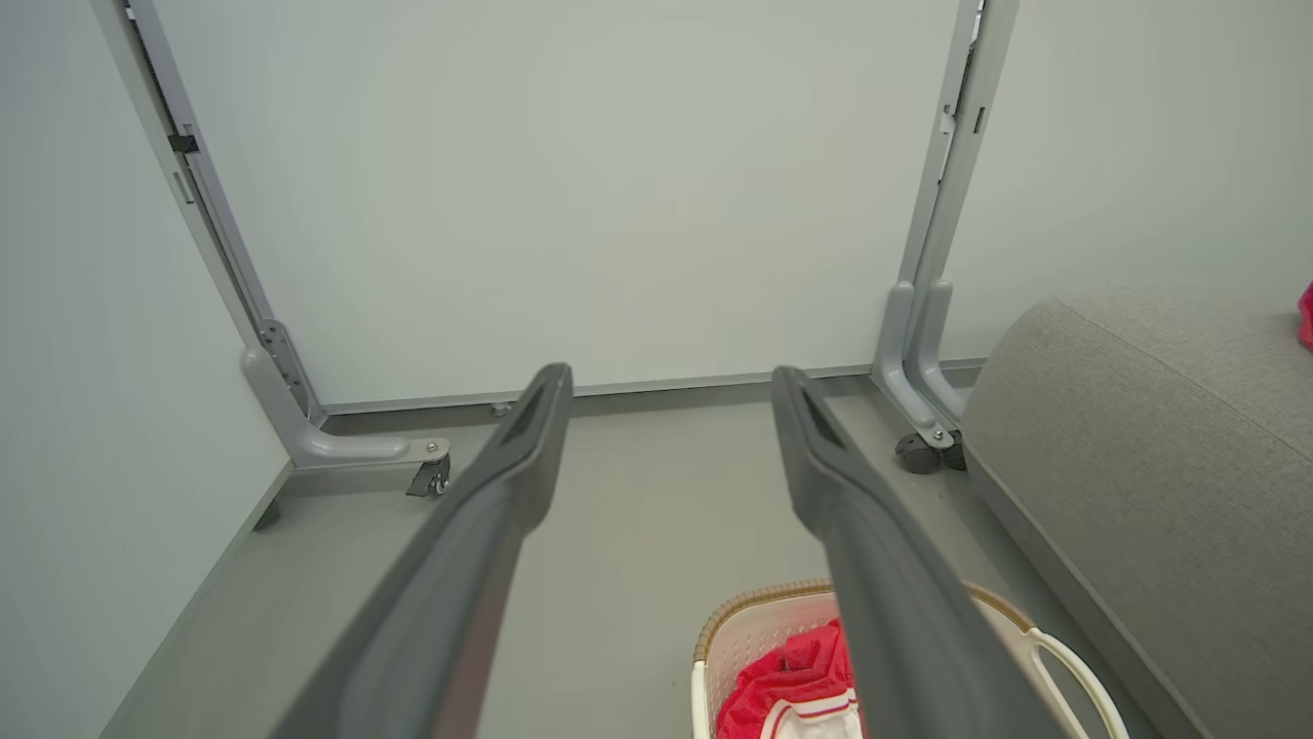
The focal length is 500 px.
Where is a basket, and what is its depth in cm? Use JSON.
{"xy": [777, 612], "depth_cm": 47.8}
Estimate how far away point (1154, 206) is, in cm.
80.4
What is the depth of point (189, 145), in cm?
60.9
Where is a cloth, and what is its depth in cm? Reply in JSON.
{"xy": [791, 701], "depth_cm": 44.4}
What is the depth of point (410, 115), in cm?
63.3
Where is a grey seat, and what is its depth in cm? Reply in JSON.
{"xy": [1137, 424], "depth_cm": 45.0}
